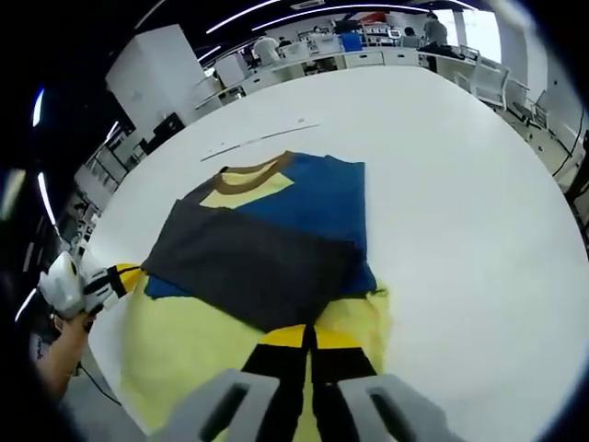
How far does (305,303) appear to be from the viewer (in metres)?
0.136

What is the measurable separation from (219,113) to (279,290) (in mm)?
894

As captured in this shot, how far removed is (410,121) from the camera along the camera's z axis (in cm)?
24.4

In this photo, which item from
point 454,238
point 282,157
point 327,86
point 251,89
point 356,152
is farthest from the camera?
point 251,89

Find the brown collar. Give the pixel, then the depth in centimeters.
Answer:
[253, 175], 26.3 centimeters

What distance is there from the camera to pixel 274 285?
15.6cm

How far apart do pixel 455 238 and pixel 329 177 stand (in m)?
0.148

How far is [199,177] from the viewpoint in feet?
1.125

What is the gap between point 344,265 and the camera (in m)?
0.143

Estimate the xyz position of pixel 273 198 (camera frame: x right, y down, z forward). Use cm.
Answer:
(-3.7, -4.4, 22.0)

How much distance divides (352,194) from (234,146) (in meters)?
0.309

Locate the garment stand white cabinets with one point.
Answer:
(156, 78)

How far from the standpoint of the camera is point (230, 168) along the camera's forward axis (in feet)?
0.979

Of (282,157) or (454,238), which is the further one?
(282,157)

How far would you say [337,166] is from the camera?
0.220m

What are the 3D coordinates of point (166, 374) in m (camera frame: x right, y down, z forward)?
(-0.160, 0.159, 0.135)

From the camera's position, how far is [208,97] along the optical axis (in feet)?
5.668

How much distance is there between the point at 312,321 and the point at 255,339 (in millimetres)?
54

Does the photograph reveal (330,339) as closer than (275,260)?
Yes
